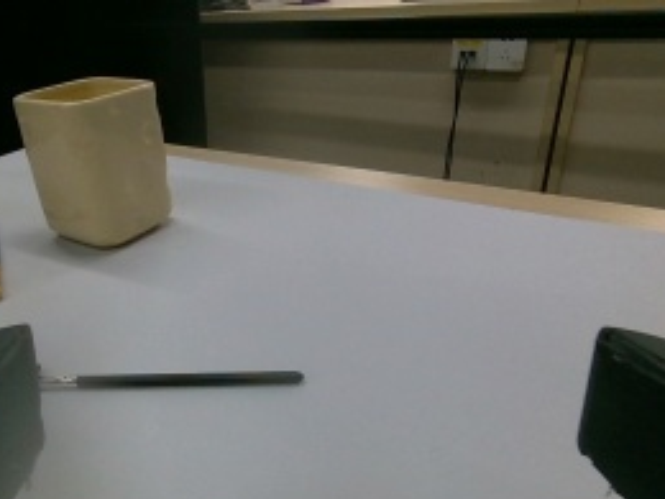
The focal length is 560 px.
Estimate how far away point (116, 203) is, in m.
0.406
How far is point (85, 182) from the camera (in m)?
0.393
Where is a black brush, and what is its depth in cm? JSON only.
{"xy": [172, 380], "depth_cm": 28.1}
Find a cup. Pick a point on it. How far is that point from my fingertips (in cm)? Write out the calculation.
Where the fingertips would meet: at (301, 348), depth ≈ 11.2 cm
Cup: at (95, 159), depth ≈ 38.5 cm
Forward = object depth − fingertip depth = 38.5 − 11.2 = 27.3 cm
Right of the fingertips ≈ -12.0 cm
Down from the fingertips ≈ -11.1 cm
Total distance = √(forward² + right² + down²) = √(27.3² + (-12.0)² + (-11.1)²) = 31.8 cm
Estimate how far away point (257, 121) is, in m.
1.765
